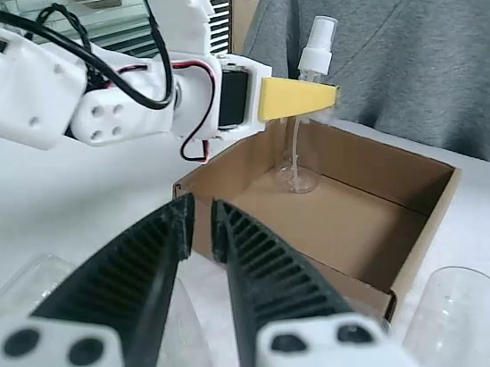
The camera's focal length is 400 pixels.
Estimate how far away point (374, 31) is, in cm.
43.6
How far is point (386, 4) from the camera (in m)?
0.415
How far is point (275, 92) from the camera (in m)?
0.236
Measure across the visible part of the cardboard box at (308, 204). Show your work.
Physical span ≈ 15.9 cm
Endpoints: (202, 167), (428, 246)
Span in pixels = √((428 − 202)² + (246 − 167)²) = 239 px
